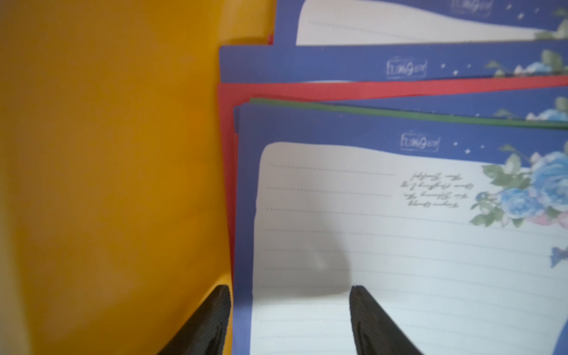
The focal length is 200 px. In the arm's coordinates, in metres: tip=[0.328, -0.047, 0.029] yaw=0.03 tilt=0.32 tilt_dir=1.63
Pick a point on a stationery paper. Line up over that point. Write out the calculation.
Stationery paper: at (417, 206)
Where the gripper would land: (287, 280)
Offset right in the picture: about 0.061 m
Offset up in the picture: about 0.039 m
Picture right, in the arm's axes = (cos(yaw), sin(yaw)) = (cos(0.03), sin(0.03)) = (1.000, 0.030)
Picture up, in the arm's axes = (-sin(yaw), cos(yaw)) = (-0.030, 1.000)
Move = offset right * picture right + offset up * picture up = 0.061 * (1.000, 0.030) + 0.039 * (-0.030, 1.000) = (0.060, 0.041) m
New position = tip + move = (0.328, -0.047) + (0.060, 0.041) = (0.388, -0.006) m
Length of the move = sqrt(0.060^2 + 0.041^2) = 0.073 m
Lined up before moving (within 0.02 m)? 0.073 >= 0.02, so no
